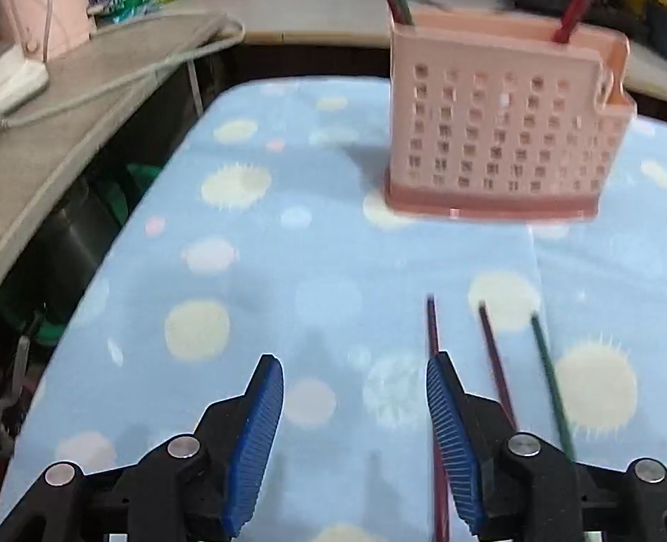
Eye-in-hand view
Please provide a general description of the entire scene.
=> A table covered with a light blue, spotted cloth holds a pink perforated basket and some thin red and green sticks. The black gripper fingers with blue ridged pads are visible at the bottom of the view. Grey countertops run along the left side and behind the table.
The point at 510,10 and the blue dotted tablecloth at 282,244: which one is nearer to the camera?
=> The blue dotted tablecloth at 282,244
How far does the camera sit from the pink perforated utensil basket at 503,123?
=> 26.1 centimetres
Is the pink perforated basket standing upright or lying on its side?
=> The pink perforated basket is standing upright.
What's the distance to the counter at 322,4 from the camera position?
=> 58.9 centimetres
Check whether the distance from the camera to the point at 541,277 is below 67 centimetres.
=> Yes
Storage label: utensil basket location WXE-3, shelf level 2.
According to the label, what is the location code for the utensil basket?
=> WXE-3
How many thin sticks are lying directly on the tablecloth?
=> Three sticks
